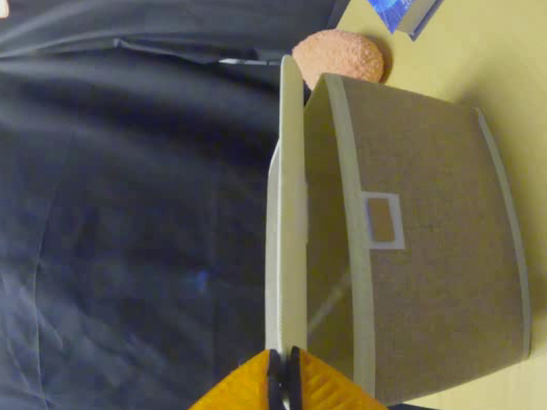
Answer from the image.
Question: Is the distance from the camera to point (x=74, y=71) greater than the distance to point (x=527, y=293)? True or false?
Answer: True

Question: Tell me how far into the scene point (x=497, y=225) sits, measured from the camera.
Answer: 225 millimetres

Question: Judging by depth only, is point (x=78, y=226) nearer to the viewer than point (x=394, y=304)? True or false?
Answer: False

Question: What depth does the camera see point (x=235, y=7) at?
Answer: 692 millimetres

